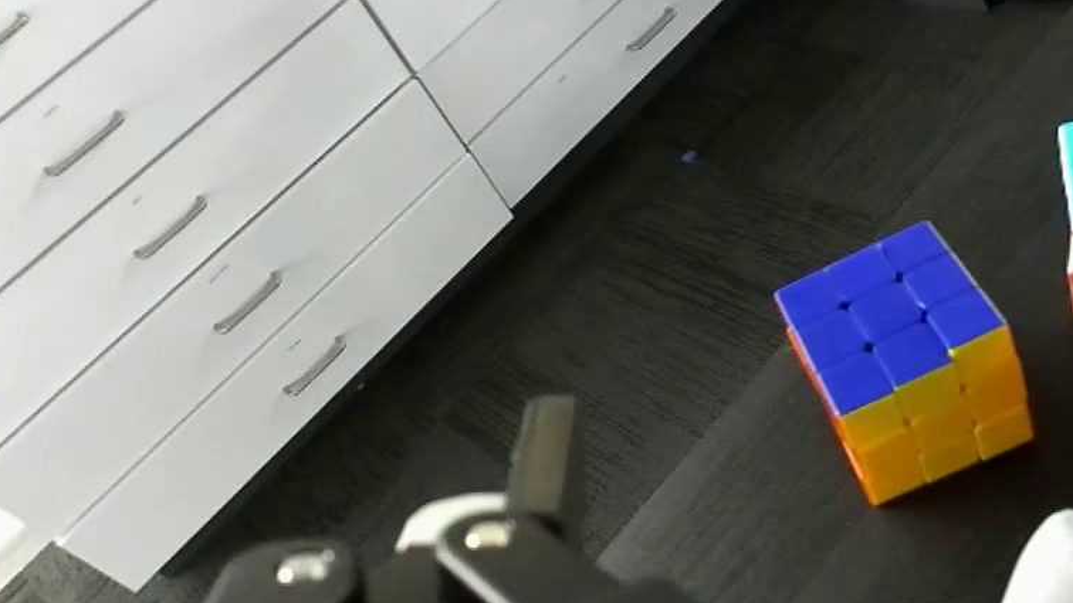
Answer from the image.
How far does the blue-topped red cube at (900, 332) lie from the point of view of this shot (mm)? 328 mm.
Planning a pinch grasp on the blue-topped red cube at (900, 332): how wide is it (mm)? 60 mm.
